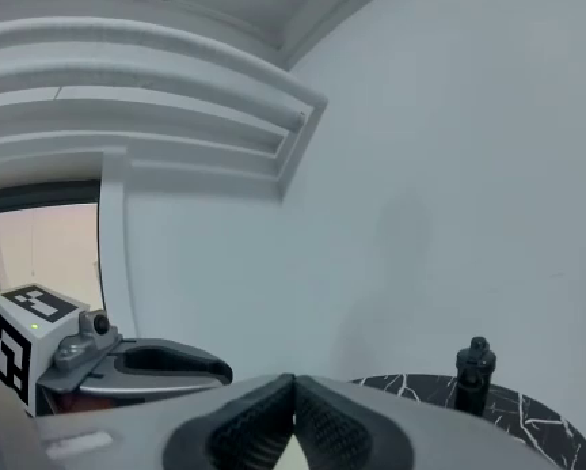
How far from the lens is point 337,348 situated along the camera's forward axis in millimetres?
1048

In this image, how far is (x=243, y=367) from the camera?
3.321 ft

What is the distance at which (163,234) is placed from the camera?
93.7cm

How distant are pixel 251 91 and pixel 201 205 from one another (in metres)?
0.68

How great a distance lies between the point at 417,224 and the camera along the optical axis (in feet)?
2.56

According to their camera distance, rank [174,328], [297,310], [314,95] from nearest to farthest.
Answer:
[174,328] < [314,95] < [297,310]

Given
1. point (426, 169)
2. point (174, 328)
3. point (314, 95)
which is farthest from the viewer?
point (314, 95)

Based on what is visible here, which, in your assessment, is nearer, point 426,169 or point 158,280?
point 426,169

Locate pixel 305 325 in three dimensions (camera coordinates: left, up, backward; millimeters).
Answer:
(-87, -583, -1242)

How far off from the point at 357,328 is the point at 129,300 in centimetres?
112.3

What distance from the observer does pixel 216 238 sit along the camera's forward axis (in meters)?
1.11

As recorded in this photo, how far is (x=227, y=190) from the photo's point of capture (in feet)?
3.97

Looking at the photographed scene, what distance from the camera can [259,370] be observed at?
1.07 metres

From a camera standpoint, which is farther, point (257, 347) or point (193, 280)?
point (257, 347)

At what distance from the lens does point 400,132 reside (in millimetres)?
828

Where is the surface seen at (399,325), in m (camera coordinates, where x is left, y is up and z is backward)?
(-0.485, -0.387, -0.800)

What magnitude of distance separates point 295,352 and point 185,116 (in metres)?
1.61

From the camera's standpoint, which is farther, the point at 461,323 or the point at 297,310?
the point at 297,310

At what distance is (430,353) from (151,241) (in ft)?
4.53

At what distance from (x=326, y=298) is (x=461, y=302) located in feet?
2.25

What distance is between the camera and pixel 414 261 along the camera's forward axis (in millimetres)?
777

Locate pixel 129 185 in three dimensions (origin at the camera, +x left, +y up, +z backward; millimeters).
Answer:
(802, 280, -873)

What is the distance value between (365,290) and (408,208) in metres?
0.42
